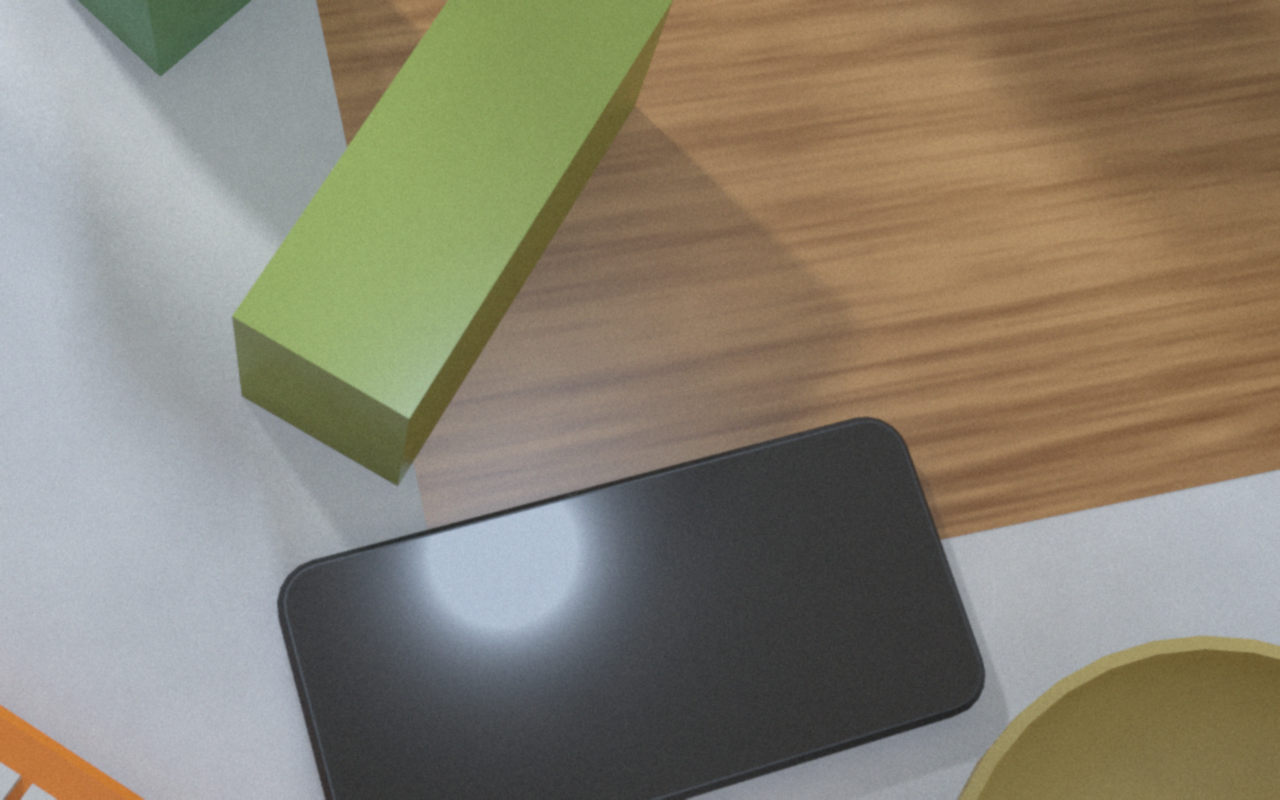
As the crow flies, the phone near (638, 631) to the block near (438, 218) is 103 mm.
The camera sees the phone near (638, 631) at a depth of 420 mm.
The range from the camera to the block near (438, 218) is 392 mm.
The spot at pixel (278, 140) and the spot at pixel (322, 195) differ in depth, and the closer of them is the spot at pixel (322, 195).
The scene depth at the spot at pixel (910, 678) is 427 mm.
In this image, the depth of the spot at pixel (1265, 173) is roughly 492 mm.
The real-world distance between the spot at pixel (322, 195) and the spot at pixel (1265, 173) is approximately 253 mm.
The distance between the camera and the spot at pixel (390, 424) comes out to 388 mm.
